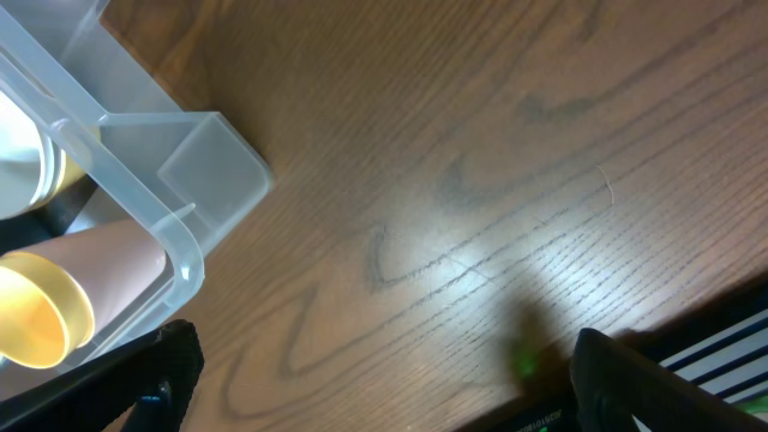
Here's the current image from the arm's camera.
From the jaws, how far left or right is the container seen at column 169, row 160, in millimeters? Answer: left 165 millimeters
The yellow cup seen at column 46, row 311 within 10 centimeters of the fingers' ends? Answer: no
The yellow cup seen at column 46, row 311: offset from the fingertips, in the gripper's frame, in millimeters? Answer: left 196 millimeters, down 74 millimeters, forward 108 millimeters
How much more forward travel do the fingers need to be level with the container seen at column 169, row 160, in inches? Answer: approx. 8.5 inches
